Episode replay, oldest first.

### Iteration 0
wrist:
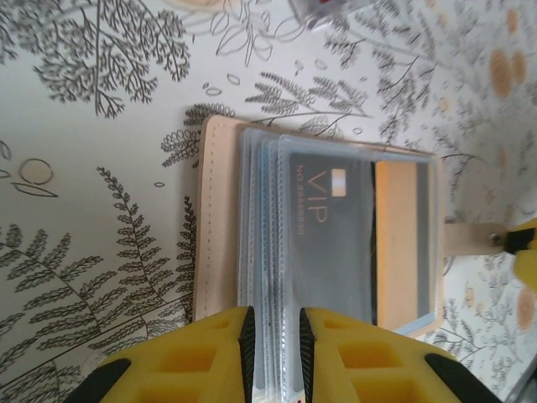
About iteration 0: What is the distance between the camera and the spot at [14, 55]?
roughly 8.7 cm
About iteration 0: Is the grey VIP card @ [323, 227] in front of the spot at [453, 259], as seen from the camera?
yep

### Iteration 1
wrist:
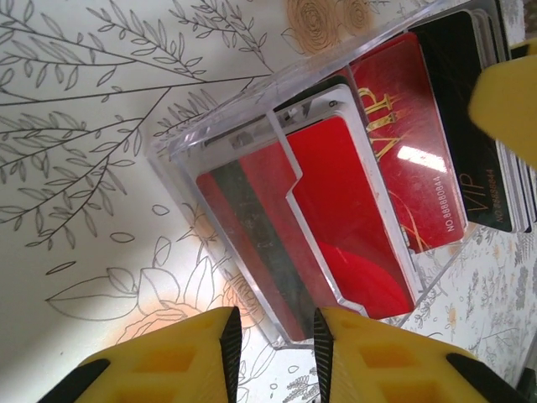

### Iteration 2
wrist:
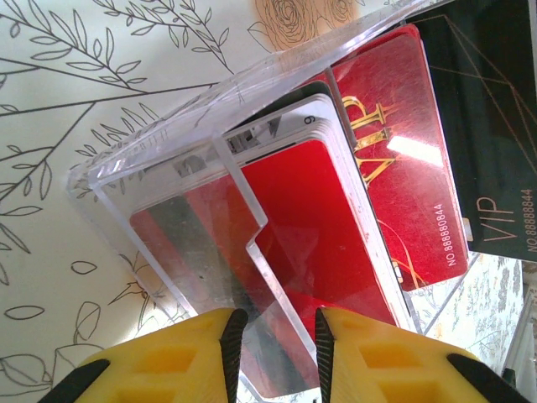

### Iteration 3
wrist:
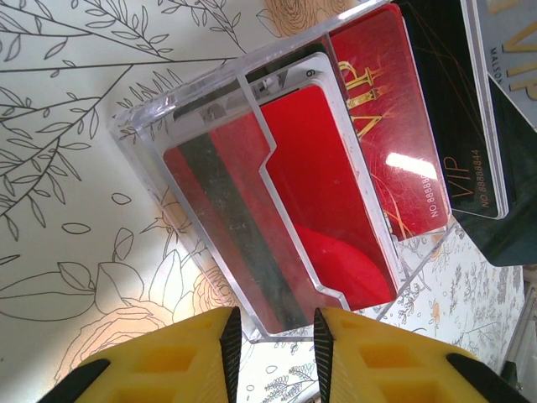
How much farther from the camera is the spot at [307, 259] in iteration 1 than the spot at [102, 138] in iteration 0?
2.3 cm
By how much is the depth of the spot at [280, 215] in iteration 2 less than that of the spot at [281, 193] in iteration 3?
2.3 cm
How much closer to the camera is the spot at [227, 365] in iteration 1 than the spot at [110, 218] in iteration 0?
2.5 cm
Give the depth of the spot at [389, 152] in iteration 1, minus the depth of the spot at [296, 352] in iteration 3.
-3.5 cm
